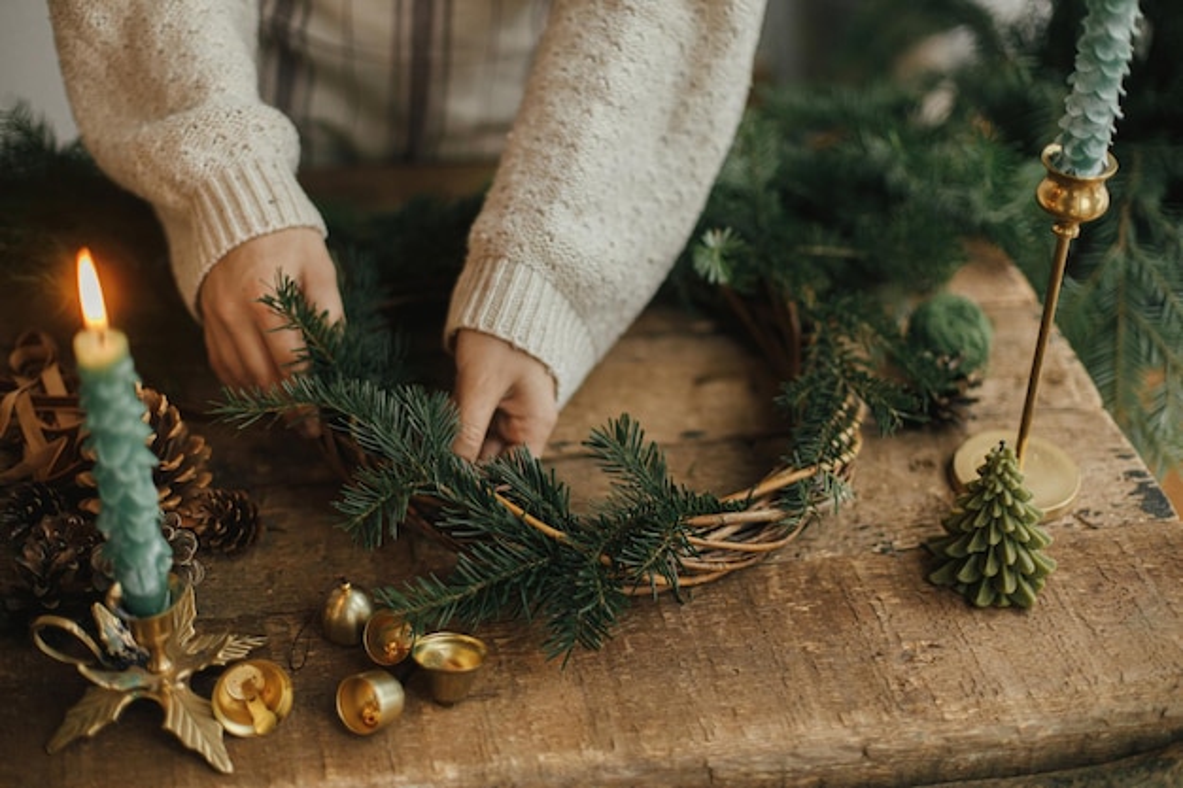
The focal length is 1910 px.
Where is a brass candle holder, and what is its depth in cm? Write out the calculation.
Pixel: (1034, 450)
Edge pixels: (1034, 503), (1057, 144)
Size in pixels = sqrt((1057 - 1034)**2 + (503 - 144)**2) = 360 px
Real size ~ 20.1 cm
Depth = focal length * real size / size in pixels = 1910 * 20.1 / 360 = 106.6 cm
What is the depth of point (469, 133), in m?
1.387
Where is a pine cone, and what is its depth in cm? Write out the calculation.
Pixel: (169, 452)
Edge pixels: (97, 513), (186, 426)
Size in pixels = sqrt((186 - 97)**2 + (513 - 426)**2) = 124 px
Real size ~ 6.4 cm
Depth = focal length * real size / size in pixels = 1910 * 6.4 / 124 = 98.6 cm
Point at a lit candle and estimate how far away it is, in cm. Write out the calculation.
Pixel: (120, 454)
Edge pixels: (82, 250), (150, 613)
Size in pixels = sqrt((150 - 82)**2 + (613 - 250)**2) = 369 px
Real size ~ 16.1 cm
Depth = focal length * real size / size in pixels = 1910 * 16.1 / 369 = 83.3 cm
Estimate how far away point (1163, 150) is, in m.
1.287
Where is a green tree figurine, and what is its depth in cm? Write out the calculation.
Pixel: (994, 539)
Edge pixels: (991, 605), (1000, 443)
Size in pixels = sqrt((1000 - 991)**2 + (605 - 443)**2) = 162 px
Real size ~ 8.6 cm
Depth = focal length * real size / size in pixels = 1910 * 8.6 / 162 = 101.4 cm
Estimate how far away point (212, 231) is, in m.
1.034
